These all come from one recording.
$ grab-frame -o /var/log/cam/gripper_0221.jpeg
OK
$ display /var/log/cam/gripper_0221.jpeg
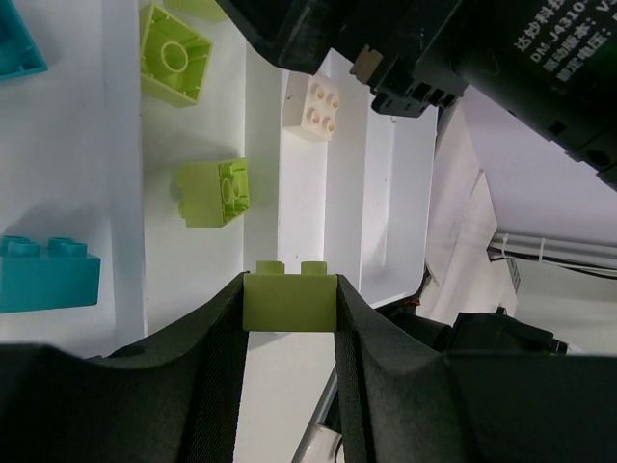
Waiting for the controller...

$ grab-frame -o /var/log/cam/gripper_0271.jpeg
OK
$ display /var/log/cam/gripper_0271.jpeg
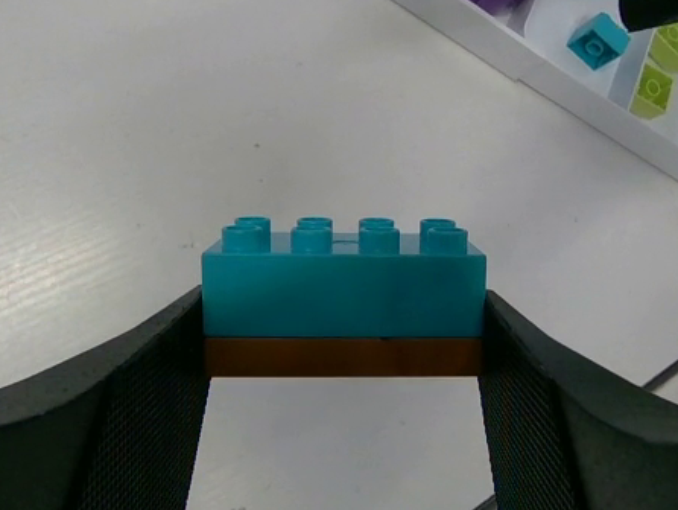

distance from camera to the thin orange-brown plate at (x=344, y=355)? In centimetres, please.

13.8 cm

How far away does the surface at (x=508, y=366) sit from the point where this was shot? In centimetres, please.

11.1 cm

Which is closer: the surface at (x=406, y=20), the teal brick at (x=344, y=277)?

The teal brick at (x=344, y=277)

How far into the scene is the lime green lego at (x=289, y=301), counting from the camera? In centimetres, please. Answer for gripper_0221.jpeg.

12.6 cm

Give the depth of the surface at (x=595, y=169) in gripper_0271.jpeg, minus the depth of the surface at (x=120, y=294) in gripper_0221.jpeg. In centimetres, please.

27.5 cm

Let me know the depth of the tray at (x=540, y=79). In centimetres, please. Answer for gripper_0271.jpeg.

42.6 cm

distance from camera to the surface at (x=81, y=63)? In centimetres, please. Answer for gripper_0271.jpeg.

35.9 cm

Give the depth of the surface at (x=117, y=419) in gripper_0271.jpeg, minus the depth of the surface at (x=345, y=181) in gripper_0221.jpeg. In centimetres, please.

-18.9 cm

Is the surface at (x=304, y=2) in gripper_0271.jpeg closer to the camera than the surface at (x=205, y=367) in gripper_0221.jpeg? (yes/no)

No

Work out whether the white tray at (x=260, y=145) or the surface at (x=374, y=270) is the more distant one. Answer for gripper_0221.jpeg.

The surface at (x=374, y=270)

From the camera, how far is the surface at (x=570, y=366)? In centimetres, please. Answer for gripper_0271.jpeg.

9.5 cm

